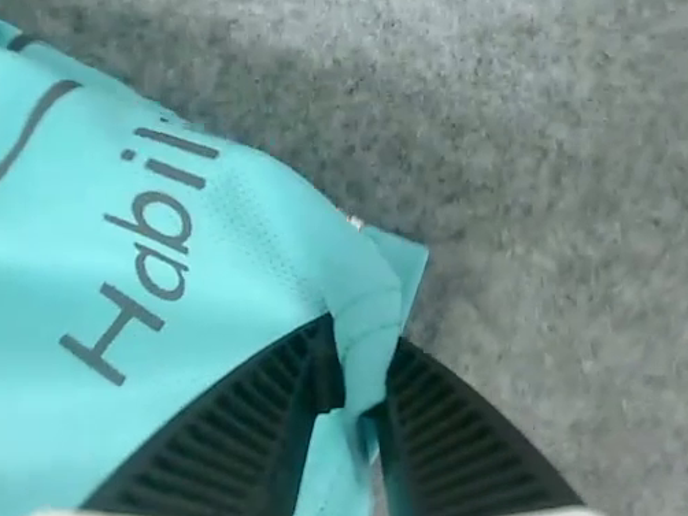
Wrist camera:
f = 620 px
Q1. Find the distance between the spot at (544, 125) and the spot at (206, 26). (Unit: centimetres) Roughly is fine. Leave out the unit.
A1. 10

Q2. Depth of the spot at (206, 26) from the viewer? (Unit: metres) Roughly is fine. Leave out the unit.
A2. 0.17

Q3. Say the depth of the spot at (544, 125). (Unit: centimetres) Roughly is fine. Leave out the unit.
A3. 17

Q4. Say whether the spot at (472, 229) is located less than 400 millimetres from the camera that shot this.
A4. Yes.

